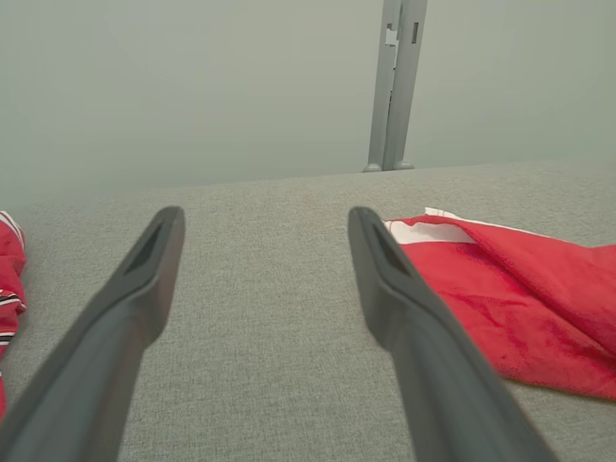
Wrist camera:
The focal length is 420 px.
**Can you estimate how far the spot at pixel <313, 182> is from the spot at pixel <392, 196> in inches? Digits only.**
3.6

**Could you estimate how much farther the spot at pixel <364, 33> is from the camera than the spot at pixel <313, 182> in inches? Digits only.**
8.2

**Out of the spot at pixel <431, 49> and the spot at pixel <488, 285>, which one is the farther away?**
spot at pixel <431, 49>

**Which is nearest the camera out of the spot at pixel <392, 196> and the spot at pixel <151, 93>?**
spot at pixel <392, 196>

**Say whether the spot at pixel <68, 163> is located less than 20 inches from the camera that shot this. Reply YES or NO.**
NO

